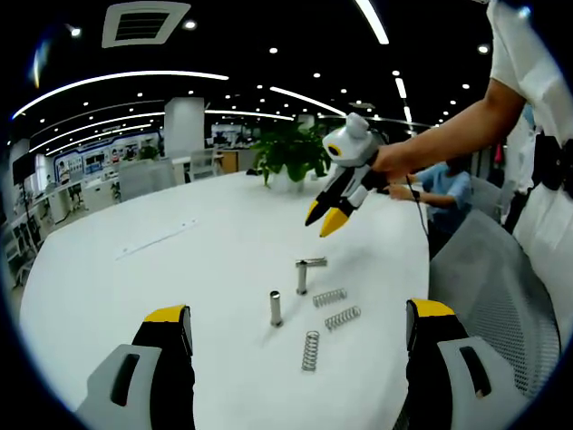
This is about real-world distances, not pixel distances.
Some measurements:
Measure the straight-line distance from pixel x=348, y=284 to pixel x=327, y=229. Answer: About 10.3cm
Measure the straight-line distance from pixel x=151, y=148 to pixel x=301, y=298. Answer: About 340.6cm
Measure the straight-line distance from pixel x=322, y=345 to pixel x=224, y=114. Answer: About 686.1cm
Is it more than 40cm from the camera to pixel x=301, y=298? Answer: No
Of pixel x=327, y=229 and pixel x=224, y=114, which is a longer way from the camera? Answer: Pixel x=224, y=114
